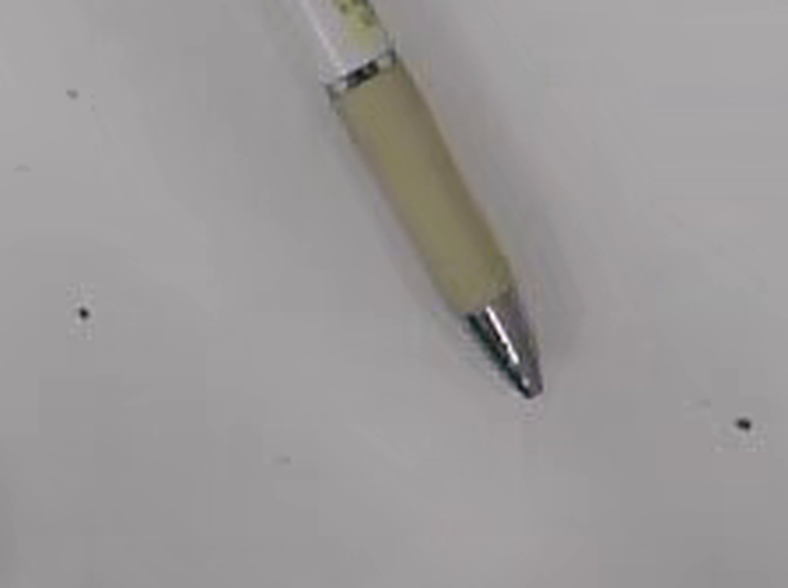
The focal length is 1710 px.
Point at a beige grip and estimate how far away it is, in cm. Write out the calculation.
Location: (390, 120)
Endpoints: (370, 83), (485, 303)
Apparent span = √((485 - 370)² + (303 - 83)²) = 248 px
True span ≈ 3.6 cm
Distance = focal length × true span / apparent span = 1710 × 3.6 / 248 = 24.8 cm
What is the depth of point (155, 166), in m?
0.257
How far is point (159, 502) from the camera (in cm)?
26.3
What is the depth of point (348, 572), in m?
0.264
